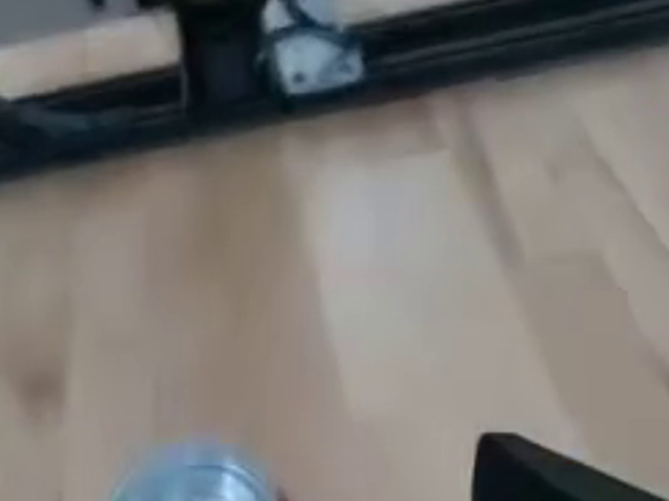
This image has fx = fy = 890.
[request] I'd like the distance from the camera to the point at (215, 351). (Unit: cm) Digits only.
[reply] 46.8
[request] depth of the point at (464, 379)
(Unit: cm) Digits only.
[reply] 44.4
[request] What distance is there between the point at (453, 494) and the point at (215, 351), in cm? Digits only.
[reply] 14.4
[request] Camera-to-point at (398, 116) range, in cm? Digits only.
[reply] 60.9
[request] Can you tell how far the point at (324, 4) is from the camera, in cm? Digits only.
[reply] 65.9
[request] Are the camera and the point at (226, 409) more than 90 centimetres apart?
[reply] Nope.
[request] Could you estimate how far the point at (453, 494) is from the camera, in cm? Digits only.
[reply] 39.6
